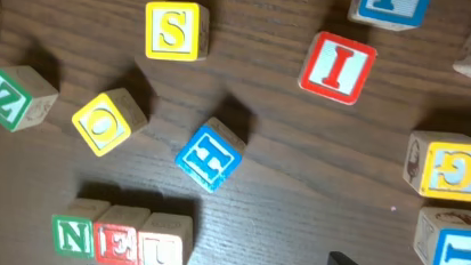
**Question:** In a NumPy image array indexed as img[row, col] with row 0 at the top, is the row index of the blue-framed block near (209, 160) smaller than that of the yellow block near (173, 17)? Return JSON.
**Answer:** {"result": "no"}

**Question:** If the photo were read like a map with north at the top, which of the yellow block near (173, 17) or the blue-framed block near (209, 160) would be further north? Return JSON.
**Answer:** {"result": "the yellow block"}

